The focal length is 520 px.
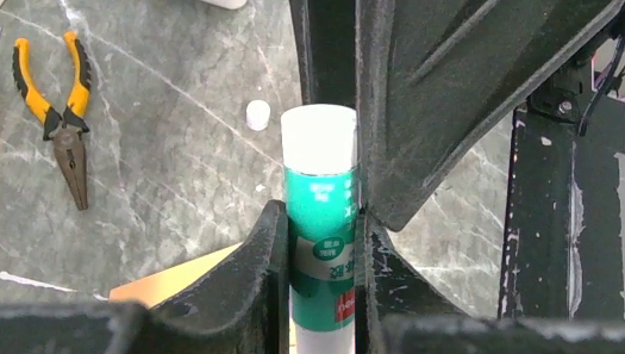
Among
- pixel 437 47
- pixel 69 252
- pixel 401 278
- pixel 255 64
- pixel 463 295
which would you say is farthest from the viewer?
pixel 255 64

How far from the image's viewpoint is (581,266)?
0.45m

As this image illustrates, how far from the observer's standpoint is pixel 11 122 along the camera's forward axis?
0.44m

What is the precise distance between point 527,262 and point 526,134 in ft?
0.43

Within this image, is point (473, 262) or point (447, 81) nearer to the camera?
point (447, 81)

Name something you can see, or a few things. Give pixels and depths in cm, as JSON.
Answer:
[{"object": "small white cap", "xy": [257, 113], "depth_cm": 44.9}, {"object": "green-and-white glue stick", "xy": [322, 211], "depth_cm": 12.0}]

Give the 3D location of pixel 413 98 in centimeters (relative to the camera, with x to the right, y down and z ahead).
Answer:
(2.3, -1.8, 11.6)

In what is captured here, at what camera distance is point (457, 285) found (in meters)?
0.44

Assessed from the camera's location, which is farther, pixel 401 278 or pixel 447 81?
pixel 447 81

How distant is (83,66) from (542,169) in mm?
432

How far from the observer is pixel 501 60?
121 mm

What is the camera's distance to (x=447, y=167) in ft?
0.41

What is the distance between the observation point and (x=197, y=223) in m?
0.43

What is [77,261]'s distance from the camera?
0.40m

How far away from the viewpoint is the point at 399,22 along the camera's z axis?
0.359 feet

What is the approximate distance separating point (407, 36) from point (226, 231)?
0.34m

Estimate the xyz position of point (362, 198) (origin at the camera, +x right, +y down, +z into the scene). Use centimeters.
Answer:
(1.2, 0.5, 12.4)

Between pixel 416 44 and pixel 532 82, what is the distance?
0.03 metres
